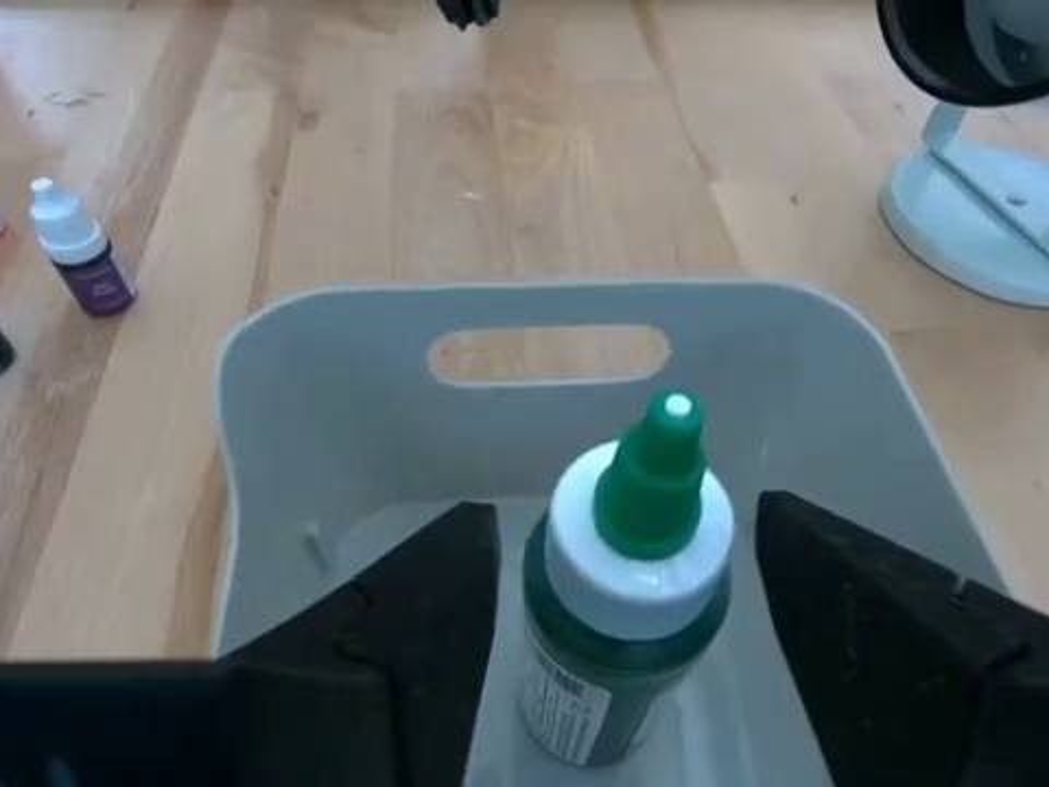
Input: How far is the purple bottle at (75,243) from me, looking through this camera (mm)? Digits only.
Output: 227
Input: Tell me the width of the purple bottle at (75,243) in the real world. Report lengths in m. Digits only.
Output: 0.018
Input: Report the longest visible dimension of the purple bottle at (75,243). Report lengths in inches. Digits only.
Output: 1.9
